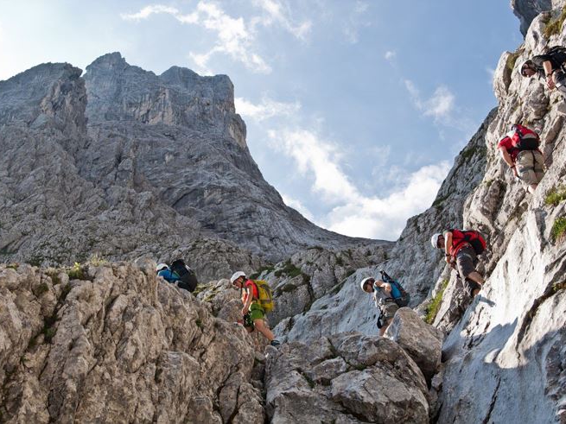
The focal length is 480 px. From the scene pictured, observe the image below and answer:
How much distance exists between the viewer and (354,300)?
1379 inches

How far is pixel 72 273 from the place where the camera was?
12398 mm

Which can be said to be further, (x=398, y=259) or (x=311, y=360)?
(x=398, y=259)

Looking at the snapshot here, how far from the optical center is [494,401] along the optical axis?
10.5 meters

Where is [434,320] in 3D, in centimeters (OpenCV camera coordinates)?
(598, 431, 1909)

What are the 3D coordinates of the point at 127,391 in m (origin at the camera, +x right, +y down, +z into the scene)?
(-3.37, 3.90, 10.43)

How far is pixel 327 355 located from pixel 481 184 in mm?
12622

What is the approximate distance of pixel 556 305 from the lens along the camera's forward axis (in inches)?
395

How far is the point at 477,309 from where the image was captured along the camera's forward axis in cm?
1451

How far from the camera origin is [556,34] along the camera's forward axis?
2279 centimetres

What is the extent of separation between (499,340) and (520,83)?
1874 cm

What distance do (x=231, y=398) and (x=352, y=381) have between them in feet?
10.3

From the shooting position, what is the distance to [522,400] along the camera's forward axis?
9772mm

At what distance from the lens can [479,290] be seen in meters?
15.6

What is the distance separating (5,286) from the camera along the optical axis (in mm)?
10605

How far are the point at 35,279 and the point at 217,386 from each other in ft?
17.4

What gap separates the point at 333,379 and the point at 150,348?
4813mm

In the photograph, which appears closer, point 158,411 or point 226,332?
point 158,411

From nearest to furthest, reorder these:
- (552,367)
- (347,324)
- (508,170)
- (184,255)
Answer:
1. (552,367)
2. (508,170)
3. (347,324)
4. (184,255)

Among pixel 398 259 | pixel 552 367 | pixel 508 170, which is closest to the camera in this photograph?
pixel 552 367

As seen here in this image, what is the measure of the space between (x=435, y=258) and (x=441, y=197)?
575 inches

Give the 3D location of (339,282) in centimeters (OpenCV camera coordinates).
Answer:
(574, 725, 4931)

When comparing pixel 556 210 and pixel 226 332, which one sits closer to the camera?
pixel 556 210
